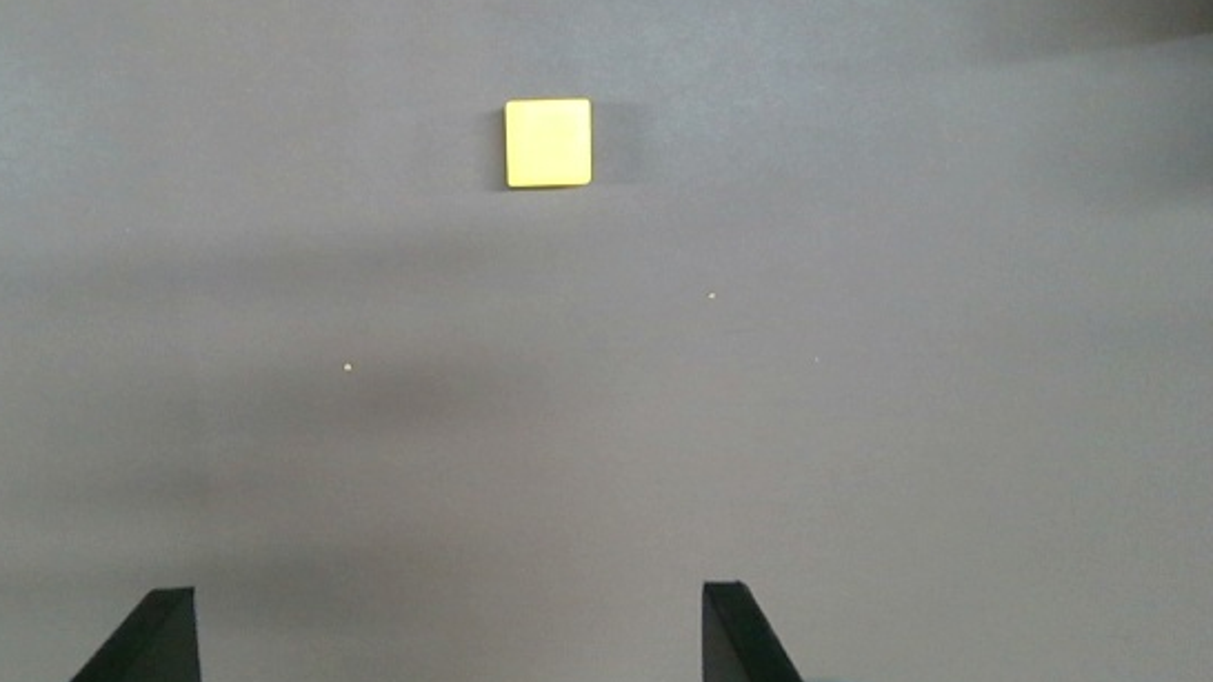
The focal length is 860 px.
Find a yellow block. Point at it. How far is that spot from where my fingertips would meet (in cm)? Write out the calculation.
Where the fingertips would meet: at (450, 600), depth: about 16.4 cm
Yellow block: at (549, 129), depth: about 50.3 cm
Forward = object depth - fingertip depth = 50.3 - 16.4 = 33.9 cm
Right of the fingertips: about 3.6 cm
Down from the fingertips: about -15.2 cm
Total distance = sqrt(forward^2 + right^2 + down^2) = sqrt(33.9^2 + 3.6^2 + (-15.2)^2) = 37.3 cm
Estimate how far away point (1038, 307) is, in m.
0.55
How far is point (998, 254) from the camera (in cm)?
54.8
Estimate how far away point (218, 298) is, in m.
0.58
